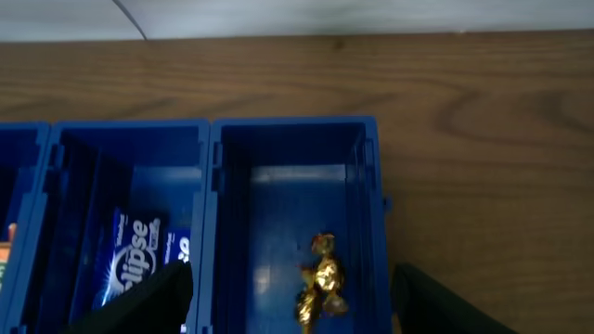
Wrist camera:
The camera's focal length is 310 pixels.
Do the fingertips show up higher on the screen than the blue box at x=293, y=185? no
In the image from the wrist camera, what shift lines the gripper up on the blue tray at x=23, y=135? 0.176 m left; 0.002 m up
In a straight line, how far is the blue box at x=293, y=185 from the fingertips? about 0.152 m
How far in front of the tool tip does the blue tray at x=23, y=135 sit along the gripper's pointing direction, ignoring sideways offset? about 0.103 m
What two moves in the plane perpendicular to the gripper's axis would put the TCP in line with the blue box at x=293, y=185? 0.004 m left; 0.056 m down
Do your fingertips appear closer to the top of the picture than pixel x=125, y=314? yes
